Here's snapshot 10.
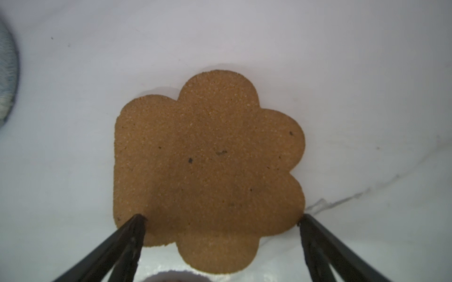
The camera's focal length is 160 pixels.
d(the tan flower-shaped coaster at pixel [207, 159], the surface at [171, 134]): 0.027m
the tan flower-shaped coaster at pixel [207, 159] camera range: 0.098m
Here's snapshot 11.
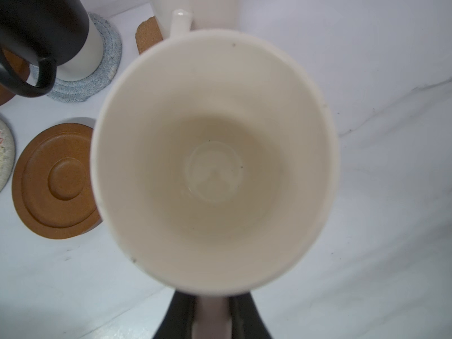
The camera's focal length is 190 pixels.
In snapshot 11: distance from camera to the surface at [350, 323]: 0.187m
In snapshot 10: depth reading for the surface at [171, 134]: 0.099m
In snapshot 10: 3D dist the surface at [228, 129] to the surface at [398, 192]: 0.114m
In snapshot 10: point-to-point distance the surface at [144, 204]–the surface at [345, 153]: 0.131m
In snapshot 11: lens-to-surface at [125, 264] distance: 0.182m
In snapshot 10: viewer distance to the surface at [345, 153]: 0.101m
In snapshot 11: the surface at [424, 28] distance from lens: 0.228m
